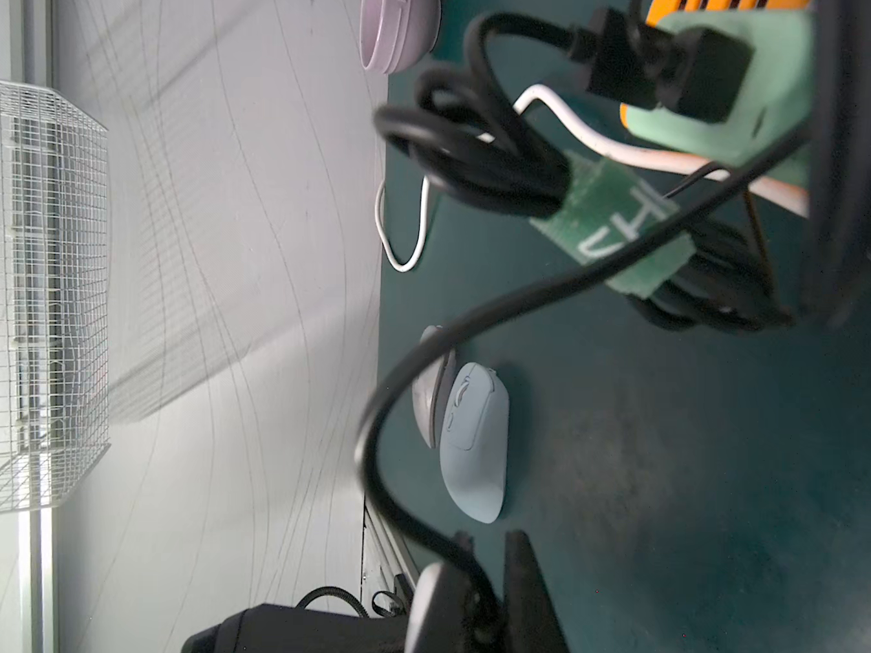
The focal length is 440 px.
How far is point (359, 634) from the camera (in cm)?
16.9
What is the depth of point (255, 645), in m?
0.143
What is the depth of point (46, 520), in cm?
53.0
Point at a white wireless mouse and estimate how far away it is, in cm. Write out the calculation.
Position in the image: (475, 421)
Edge pixels: (469, 515), (477, 363)
Span in pixels = sqrt((477 - 469)^2 + (515 - 363)^2) = 152 px
Real span: about 10.1 cm
Depth = focal length * real span / span in pixels = 440 * 10.1 / 152 = 29.2 cm
